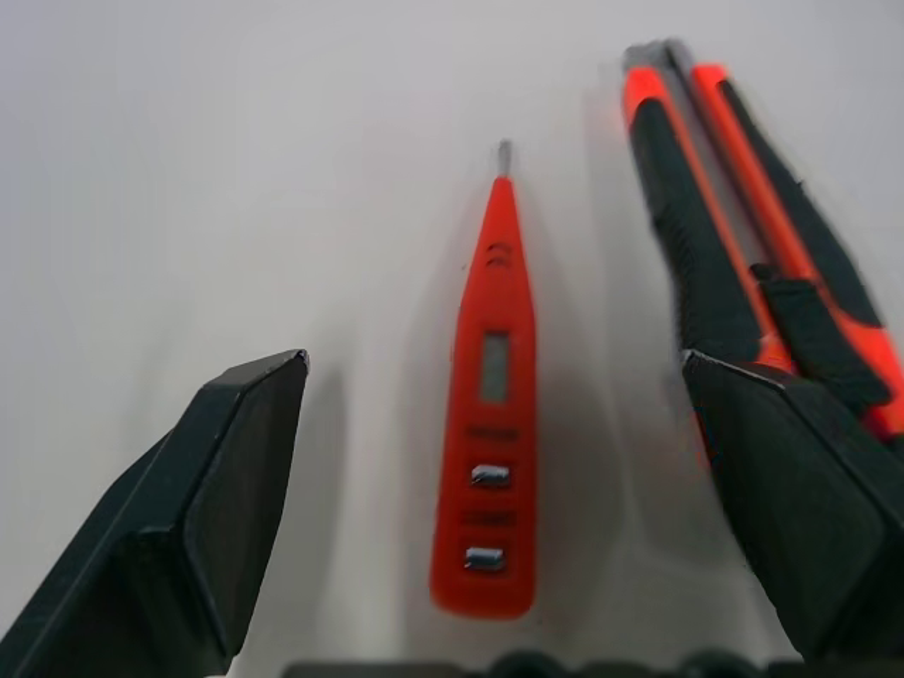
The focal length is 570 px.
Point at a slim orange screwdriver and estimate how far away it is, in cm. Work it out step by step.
Pixel: (488, 425)
Opposite edges: (448, 393), (535, 398)
Apparent size = sqrt((535 - 448)^2 + (398 - 393)^2) = 87 px
Actual size ≈ 1.6 cm
Distance from the camera = focal length * actual size / apparent size = 570 * 1.6 / 87 = 10.5 cm
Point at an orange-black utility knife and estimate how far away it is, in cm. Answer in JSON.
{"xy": [750, 240], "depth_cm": 12.8}
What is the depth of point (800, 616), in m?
0.069
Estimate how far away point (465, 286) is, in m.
0.125
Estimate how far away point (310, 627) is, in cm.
9.3
